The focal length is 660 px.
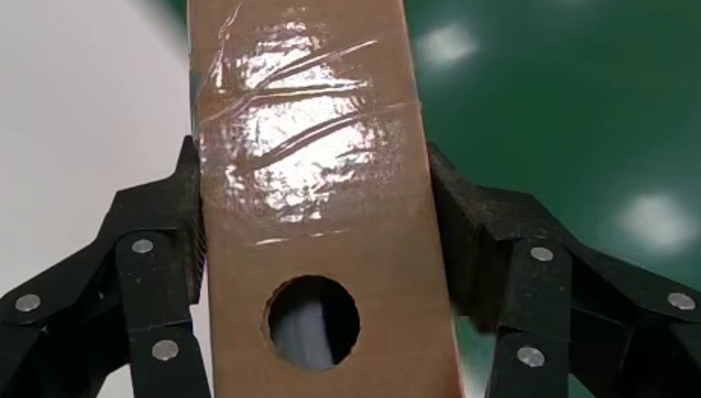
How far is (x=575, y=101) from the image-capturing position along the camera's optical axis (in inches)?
36.01

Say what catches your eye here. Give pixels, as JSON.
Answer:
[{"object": "box", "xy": [314, 193]}]

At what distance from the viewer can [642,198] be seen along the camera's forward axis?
0.85 m

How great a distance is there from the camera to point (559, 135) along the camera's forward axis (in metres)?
0.88

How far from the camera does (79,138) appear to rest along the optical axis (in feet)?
2.20

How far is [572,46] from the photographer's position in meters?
0.97

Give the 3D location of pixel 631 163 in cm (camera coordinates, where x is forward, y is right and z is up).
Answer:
(87.4, 34.9, 4.7)

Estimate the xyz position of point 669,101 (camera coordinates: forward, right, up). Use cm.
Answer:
(93.9, 42.8, 13.4)

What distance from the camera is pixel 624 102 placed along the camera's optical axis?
0.92m

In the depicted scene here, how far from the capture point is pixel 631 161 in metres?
0.88

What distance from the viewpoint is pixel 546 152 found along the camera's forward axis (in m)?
0.86
